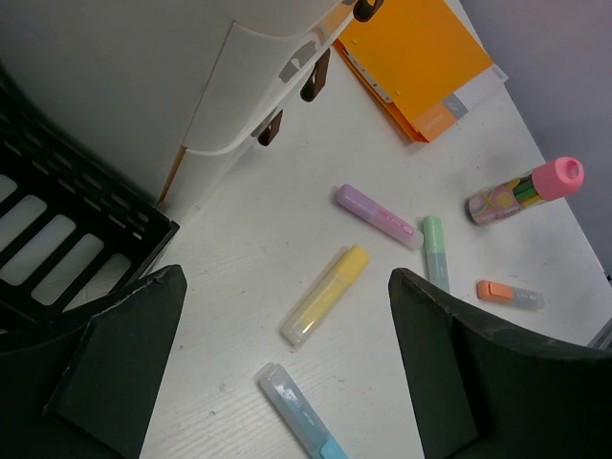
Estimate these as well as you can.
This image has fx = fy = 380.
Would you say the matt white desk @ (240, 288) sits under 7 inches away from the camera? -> no
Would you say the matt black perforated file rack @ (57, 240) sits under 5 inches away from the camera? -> no
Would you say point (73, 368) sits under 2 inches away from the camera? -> no
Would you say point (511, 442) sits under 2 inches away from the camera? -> no
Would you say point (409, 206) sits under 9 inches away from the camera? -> no
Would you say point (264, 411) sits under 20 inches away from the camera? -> yes
